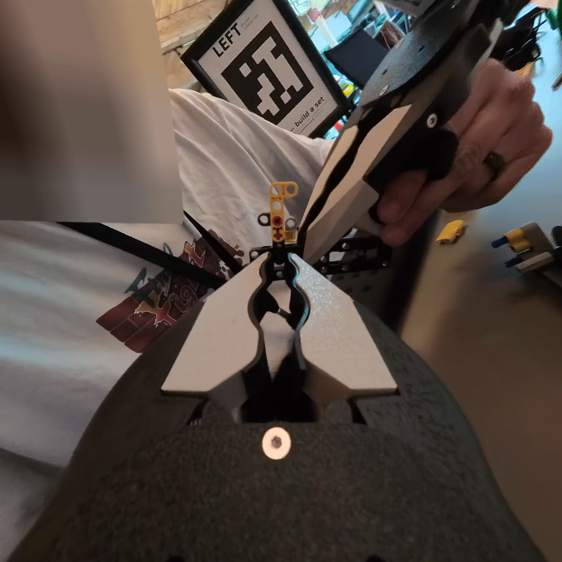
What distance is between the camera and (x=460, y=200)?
162 millimetres

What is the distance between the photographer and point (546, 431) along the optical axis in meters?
0.106

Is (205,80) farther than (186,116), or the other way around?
(205,80)

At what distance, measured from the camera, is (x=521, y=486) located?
101 mm

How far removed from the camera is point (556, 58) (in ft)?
0.992

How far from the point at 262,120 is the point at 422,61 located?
28.1cm

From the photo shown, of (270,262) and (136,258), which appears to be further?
(136,258)

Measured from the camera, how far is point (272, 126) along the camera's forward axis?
0.352m

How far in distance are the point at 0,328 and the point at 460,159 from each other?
328 millimetres

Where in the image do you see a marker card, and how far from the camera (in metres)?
[264, 70], 0.524 metres

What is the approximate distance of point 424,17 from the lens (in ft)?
0.448

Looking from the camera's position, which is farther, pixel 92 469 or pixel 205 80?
pixel 205 80

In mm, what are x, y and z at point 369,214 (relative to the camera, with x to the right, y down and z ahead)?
(56, -42, 149)

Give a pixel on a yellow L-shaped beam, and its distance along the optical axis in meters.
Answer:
(278, 210), 0.133 meters

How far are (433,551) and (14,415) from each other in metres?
0.266

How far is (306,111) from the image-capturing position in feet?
1.853

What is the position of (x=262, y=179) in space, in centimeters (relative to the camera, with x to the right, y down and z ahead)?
(-2.6, -14.4, 33.4)

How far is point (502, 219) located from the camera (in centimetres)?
19.9

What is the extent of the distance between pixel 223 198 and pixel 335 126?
99.3 centimetres
